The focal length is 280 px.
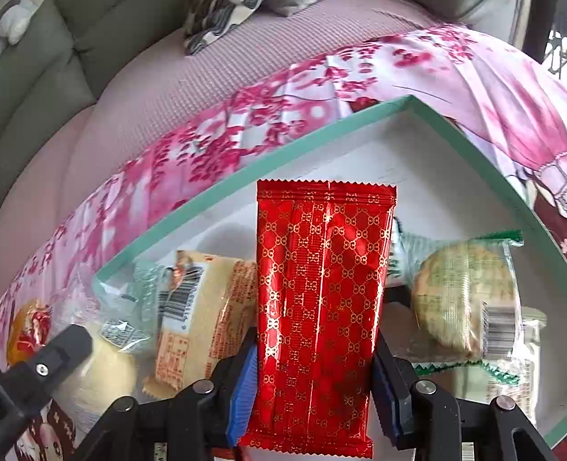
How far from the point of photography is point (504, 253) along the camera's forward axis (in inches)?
3.83

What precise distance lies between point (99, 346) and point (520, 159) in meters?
0.311

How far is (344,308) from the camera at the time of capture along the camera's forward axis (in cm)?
9.6

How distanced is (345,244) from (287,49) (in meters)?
0.315

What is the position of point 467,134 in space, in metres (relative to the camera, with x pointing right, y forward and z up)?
(0.141, 0.174, 0.080)

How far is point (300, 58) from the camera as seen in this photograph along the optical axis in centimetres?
29.2

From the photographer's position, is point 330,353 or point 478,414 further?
point 330,353

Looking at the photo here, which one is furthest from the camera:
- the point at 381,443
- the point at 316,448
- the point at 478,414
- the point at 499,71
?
the point at 499,71

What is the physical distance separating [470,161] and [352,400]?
155 mm

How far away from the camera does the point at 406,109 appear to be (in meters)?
0.176

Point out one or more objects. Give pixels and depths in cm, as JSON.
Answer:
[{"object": "yellow-wrapped snack", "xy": [202, 305], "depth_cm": 12.9}, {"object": "green-edged wrapper", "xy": [464, 300], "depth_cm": 9.4}]

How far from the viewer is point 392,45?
0.250m

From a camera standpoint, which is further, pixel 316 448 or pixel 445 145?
pixel 445 145

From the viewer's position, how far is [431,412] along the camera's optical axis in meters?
0.055

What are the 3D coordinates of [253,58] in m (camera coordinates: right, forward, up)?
(-0.045, 0.314, 0.228)

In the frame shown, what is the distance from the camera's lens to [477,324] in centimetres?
8.8

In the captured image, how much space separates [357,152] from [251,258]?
10.6 cm

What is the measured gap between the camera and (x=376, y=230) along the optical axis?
0.101 m
